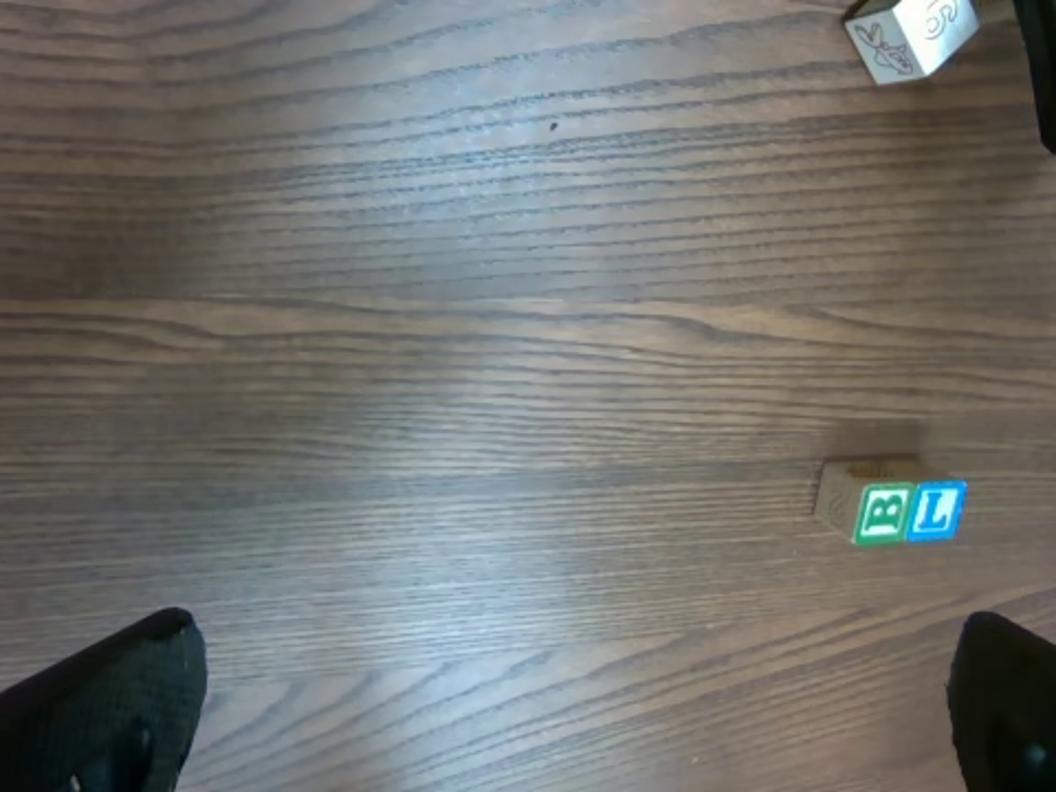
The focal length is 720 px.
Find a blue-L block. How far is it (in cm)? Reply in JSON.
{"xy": [938, 513], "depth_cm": 33.5}
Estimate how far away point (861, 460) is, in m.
0.357
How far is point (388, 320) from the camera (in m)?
0.268
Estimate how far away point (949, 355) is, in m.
0.355
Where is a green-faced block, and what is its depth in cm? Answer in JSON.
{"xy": [887, 498], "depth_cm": 32.8}
